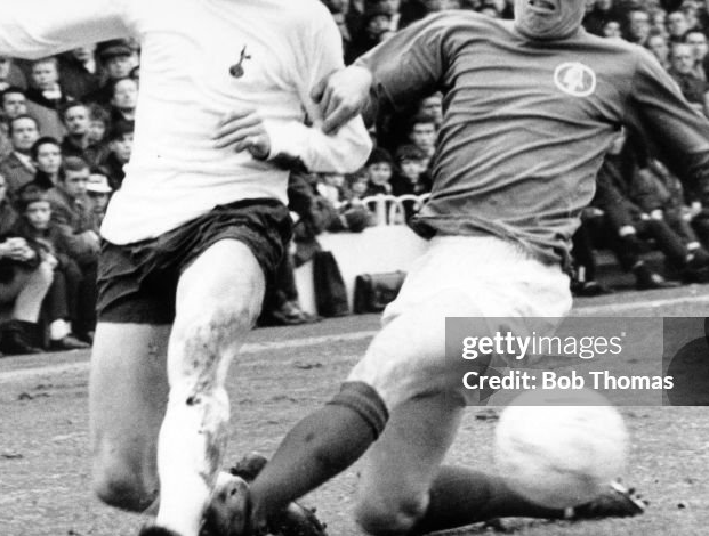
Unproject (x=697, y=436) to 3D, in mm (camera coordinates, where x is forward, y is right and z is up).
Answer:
(7328, 1255, -617)

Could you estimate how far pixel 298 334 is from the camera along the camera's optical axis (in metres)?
12.4

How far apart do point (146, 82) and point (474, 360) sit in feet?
3.65

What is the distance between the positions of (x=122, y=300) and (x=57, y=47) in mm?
716

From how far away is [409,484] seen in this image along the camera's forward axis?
513cm

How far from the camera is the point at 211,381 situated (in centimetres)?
468

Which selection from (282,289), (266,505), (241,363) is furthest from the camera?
(282,289)

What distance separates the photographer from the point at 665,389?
8988 millimetres

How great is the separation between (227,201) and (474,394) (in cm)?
83

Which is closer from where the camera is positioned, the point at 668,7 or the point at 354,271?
the point at 354,271

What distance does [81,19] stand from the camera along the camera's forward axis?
16.9 feet

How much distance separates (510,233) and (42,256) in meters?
7.41

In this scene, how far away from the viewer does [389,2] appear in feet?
50.3

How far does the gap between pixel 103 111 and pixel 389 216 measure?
2.19m

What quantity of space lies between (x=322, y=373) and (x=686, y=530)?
198 inches

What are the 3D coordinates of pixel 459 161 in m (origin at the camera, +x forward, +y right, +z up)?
(5.32, 0.28, 0.29)

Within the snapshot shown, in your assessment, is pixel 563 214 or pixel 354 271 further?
pixel 354 271

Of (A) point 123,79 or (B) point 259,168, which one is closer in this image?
(B) point 259,168

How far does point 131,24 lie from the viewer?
5.15 m

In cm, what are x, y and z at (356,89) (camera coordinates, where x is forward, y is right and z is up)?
(501, 1, 45)

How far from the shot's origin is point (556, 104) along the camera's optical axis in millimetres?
5290

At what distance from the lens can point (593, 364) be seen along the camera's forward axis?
916 cm

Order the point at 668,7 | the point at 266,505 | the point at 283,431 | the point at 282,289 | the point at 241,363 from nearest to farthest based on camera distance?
the point at 266,505 → the point at 283,431 → the point at 241,363 → the point at 282,289 → the point at 668,7
